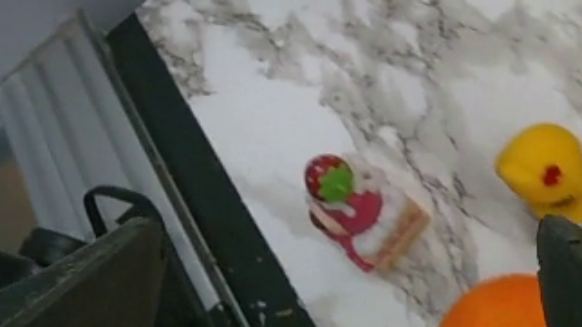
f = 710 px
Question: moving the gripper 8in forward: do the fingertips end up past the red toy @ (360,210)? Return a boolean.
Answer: true

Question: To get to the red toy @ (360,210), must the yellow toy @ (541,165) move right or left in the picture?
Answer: left

